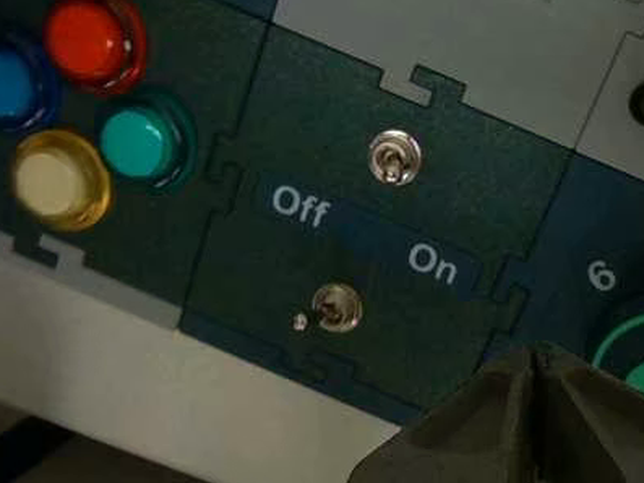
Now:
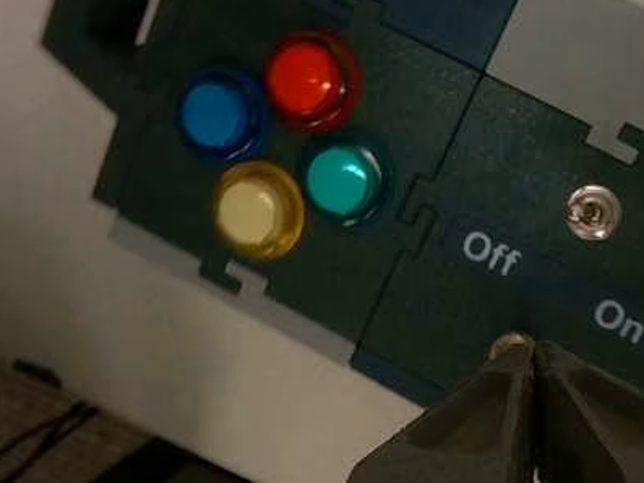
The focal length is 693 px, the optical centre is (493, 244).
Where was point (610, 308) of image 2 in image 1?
[423, 251]
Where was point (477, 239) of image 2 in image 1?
[285, 192]
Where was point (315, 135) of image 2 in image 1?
[109, 97]
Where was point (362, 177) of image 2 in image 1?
[160, 138]
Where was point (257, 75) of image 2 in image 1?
[36, 39]
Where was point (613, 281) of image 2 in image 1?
[423, 224]
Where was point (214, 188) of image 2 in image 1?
[12, 161]
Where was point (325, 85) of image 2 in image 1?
[109, 44]
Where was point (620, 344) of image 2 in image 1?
[435, 286]
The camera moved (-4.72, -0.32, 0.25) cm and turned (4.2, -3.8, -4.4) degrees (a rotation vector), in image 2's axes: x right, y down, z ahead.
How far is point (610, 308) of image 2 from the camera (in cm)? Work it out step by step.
Match in image 1: (423, 251)
Lens distortion: small
Without the rotation = (423, 251) rotated by (-4.2, 3.8, 4.4) degrees = (467, 298)
Parallax in x = 467 - 610 = -143 px
Pixels from centre = 467 - 493 = -26 px
Depth = (focal length * move right - pixels from centre * move ahead) / parallax = (693 * (-4.72) - (-26) * 0.25) / (-143) = (-3270.96 - (-6.5)) / (-143) = -3264.46 / (-143) = 22.8 cm
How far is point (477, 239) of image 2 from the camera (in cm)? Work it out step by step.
Match in image 1: (285, 192)
Lens distortion: small
Without the rotation = (285, 192) rotated by (-4.2, 3.8, 4.4) degrees = (337, 230)
Parallax in x = 337 - 477 = -140 px
Pixels from centre = 337 - 493 = -156 px
Depth = (focal length * move right - pixels from centre * move ahead) / parallax = (693 * (-4.72) - (-156) * 0.25) / (-140) = (-3270.96 - (-39)) / (-140) = -3231.96 / (-140) = 23.1 cm
